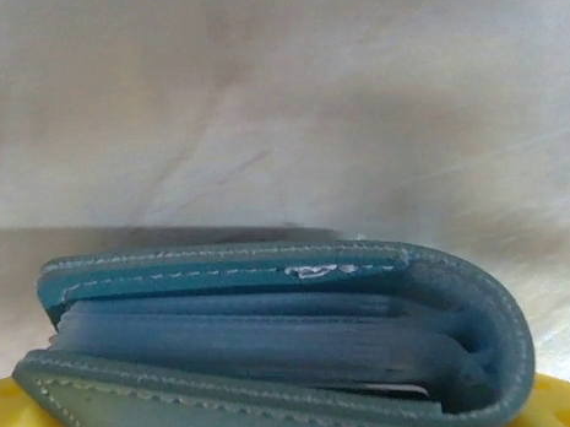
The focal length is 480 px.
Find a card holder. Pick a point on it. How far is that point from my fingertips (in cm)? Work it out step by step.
Where the fingertips would meet: pixel (266, 386), depth ≈ 9.3 cm
Card holder: pixel (340, 368), depth ≈ 7.0 cm
Ahead = object depth − fingertip depth = 7.0 − 9.3 = -2.3 cm
Right of the fingertips ≈ 1.0 cm
Down from the fingertips ≈ -1.1 cm
Straight-line distance = √(ahead² + right² + down²) = √((-2.3)² + 1.0² + (-1.1)²) = 2.7 cm
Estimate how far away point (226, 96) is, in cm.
6.4
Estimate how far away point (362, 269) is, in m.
0.071
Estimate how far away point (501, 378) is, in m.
0.066
